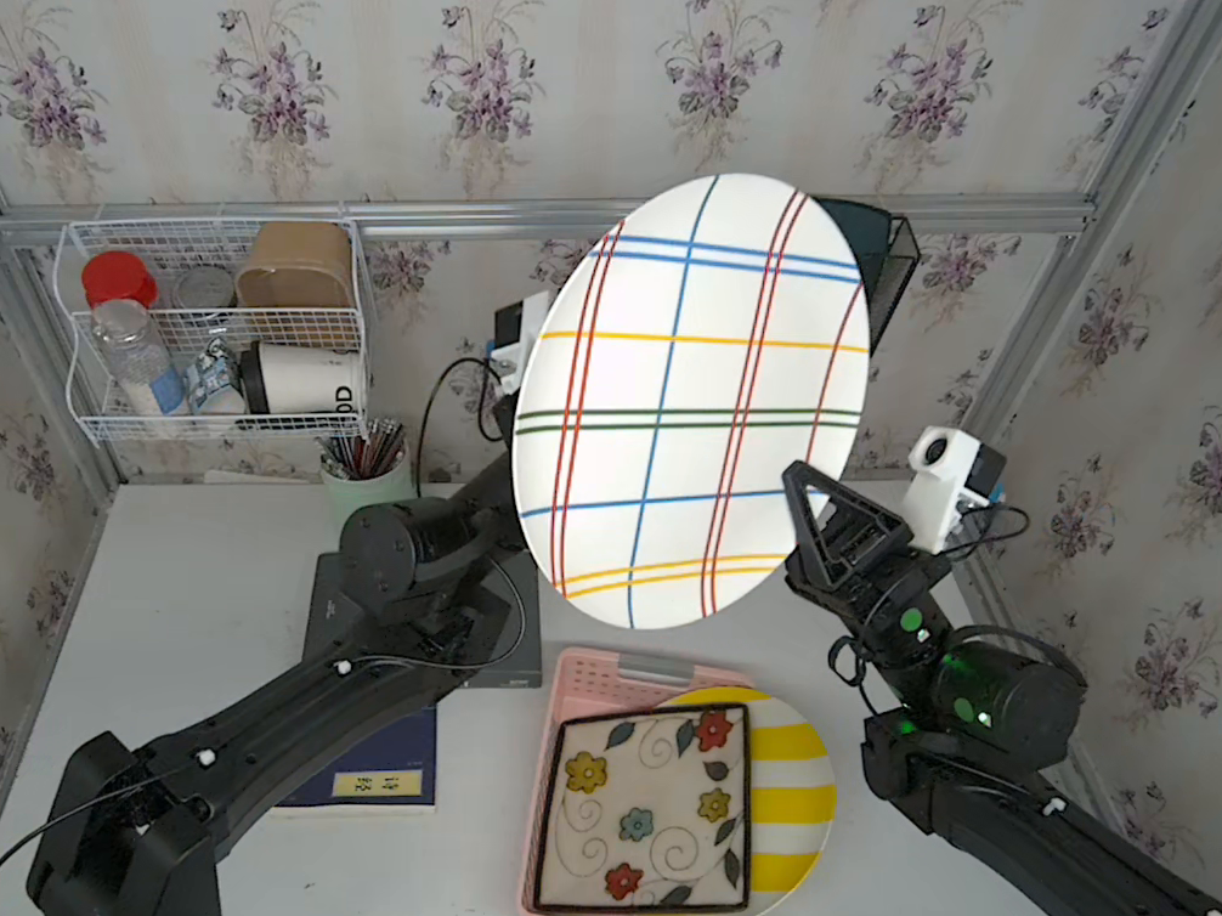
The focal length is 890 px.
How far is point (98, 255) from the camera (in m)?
0.945
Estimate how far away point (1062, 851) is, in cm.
51.2
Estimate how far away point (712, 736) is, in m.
0.894
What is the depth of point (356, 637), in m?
0.559
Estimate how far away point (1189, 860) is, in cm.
87.6
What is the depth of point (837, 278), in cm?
50.6
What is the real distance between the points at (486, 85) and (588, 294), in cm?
58.9
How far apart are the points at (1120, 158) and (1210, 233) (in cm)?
14.7
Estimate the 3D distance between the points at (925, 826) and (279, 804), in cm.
42.6
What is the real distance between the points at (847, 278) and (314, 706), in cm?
39.1
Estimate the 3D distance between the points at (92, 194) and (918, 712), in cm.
95.7
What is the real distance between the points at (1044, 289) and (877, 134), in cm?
29.5
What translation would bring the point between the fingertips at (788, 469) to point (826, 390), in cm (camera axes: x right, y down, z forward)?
1.7, -4.6, -1.9
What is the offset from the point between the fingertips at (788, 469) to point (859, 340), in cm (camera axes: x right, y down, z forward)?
3.2, -7.4, -3.0
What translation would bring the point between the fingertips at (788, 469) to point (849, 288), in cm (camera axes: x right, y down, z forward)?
2.0, -10.0, -4.7
